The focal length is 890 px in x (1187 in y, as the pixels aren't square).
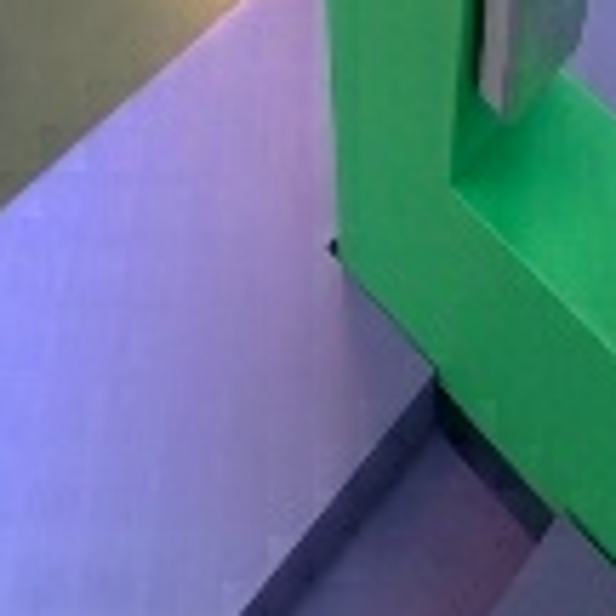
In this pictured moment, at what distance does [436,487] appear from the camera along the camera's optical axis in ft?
0.67

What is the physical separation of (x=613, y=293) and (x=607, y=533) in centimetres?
4.5

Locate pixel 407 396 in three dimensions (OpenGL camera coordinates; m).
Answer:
(0.022, -0.014, -0.192)

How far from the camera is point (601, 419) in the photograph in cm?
15.1

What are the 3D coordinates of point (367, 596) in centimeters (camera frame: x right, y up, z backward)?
(1.3, -4.6, -19.7)

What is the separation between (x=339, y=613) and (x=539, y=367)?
0.211ft

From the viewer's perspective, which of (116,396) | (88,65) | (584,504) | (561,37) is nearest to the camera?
(561,37)

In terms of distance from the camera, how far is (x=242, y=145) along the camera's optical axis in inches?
8.79

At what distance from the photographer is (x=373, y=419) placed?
0.625ft

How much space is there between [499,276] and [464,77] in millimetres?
30

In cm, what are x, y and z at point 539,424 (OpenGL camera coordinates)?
(4.5, -1.7, -17.1)

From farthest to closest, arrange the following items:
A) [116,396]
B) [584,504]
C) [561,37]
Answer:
[116,396]
[584,504]
[561,37]

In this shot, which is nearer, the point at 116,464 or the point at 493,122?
the point at 493,122

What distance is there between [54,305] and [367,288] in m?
0.07

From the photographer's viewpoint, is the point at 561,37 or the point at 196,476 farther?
the point at 196,476

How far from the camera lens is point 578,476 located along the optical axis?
0.554 ft

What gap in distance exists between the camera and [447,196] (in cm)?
15.4

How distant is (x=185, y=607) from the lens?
17.8 centimetres

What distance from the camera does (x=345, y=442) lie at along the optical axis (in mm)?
189

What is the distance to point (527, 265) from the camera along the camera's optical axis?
0.15 meters

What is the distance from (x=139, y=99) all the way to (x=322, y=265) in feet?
0.20

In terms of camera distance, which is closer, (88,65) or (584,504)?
(584,504)
